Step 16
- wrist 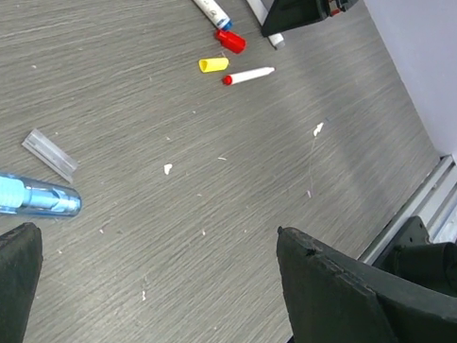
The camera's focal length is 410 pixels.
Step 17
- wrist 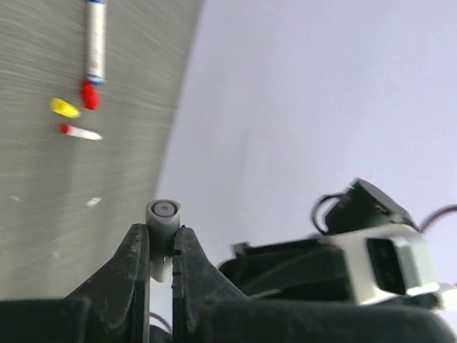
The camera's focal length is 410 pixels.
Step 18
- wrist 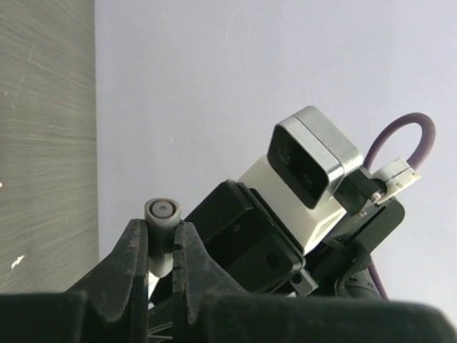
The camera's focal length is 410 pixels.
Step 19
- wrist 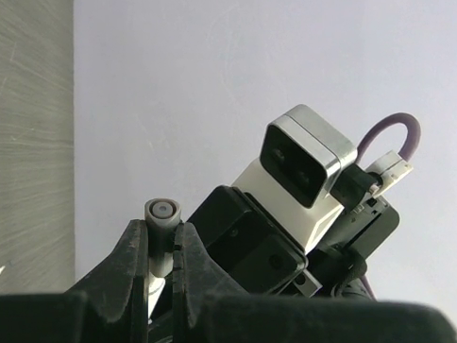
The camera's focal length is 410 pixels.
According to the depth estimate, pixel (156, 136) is six hundred ninety-six millimetres from the camera.
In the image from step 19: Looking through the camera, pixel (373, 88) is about seven hundred thirty-seven millimetres away.
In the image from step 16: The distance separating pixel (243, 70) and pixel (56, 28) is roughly two hundred five millimetres.
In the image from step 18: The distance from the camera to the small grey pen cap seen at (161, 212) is one hundred thirty millimetres.
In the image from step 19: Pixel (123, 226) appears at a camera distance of six hundred eighty-eight millimetres.
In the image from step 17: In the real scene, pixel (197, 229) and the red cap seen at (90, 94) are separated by four hundred fifty-two millimetres, point to point.
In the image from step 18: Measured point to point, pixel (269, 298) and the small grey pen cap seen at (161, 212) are ninety-nine millimetres apart.
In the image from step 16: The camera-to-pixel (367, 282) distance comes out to ninety-three millimetres.
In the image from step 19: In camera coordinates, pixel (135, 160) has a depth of six hundred ninety-one millimetres.
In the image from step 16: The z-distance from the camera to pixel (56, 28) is three hundred five millimetres.
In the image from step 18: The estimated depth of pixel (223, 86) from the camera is seven hundred thirteen millimetres.
